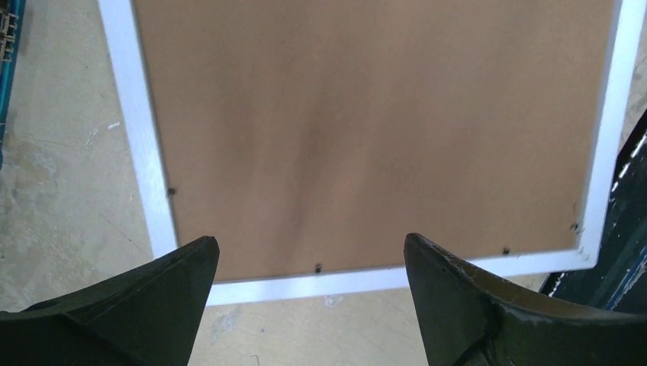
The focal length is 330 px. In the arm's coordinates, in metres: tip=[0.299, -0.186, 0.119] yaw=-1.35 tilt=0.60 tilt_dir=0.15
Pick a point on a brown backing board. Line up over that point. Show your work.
Brown backing board: pixel (371, 120)
Spot straight below the gripper: (310, 186)
Gap right in the picture ≈ 0.045 m
Gap up in the picture ≈ 0.050 m
Picture right, in the arm's axes = (cos(yaw), sin(yaw)) = (cos(-1.35), sin(-1.35)) = (0.219, -0.976)
Picture up, in the arm's axes = (-sin(yaw), cos(yaw)) = (0.976, 0.219)
Move = gap right × picture right + gap up × picture up = 0.045 × (0.219, -0.976) + 0.050 × (0.976, 0.219) = (0.059, -0.033) m
Target = tip + move = (0.299, -0.186) + (0.059, -0.033) = (0.358, -0.219) m
Length of the move = √(0.059² + (-0.033)²) = 0.068 m
Lined up before moving (within 0.02 m)? 0.068 ≥ 0.02, so no
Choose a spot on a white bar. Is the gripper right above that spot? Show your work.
White bar: pixel (578, 258)
Spot straight below the gripper: (310, 186)
Gap right in the picture ≈ 0.239 m
Gap up in the picture ≈ -0.069 m
Picture right, in the arm's axes = (cos(yaw), sin(yaw)) = (cos(-1.35), sin(-1.35)) = (0.219, -0.976)
Picture up, in the arm's axes = (-sin(yaw), cos(yaw)) = (0.976, 0.219)
Move = gap right × picture right + gap up × picture up = 0.239 × (0.219, -0.976) + (-0.069) × (0.976, 0.219) = (-0.015, -0.248) m
Target = tip + move = (0.299, -0.186) + (-0.015, -0.248) = (0.284, -0.434) m
Length of the move = √((-0.015)² + (-0.248)²) = 0.248 m
Lined up (within 0.02 m)? 0.248 ≥ 0.02, so no
